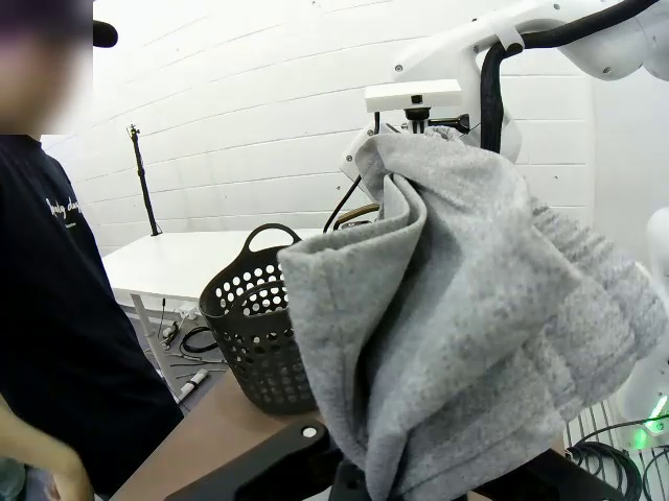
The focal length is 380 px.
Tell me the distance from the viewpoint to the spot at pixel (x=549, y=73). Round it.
I'd estimate 1.3 meters.
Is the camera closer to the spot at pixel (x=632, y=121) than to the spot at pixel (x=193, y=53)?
Yes.
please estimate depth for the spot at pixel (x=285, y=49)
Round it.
The spot at pixel (x=285, y=49) sits about 1.7 meters away.
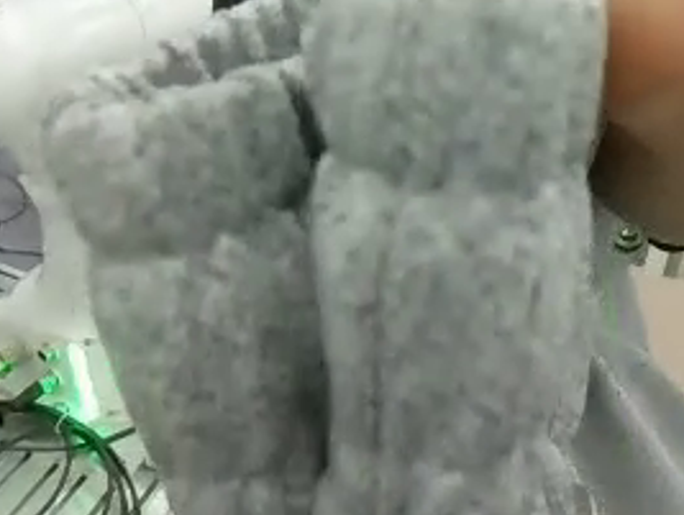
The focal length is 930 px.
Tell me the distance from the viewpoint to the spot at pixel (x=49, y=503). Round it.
I'd estimate 0.7 meters.
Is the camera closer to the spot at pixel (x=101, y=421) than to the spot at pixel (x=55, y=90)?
No.
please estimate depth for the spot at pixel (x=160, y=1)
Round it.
The spot at pixel (x=160, y=1) sits about 0.7 meters away.
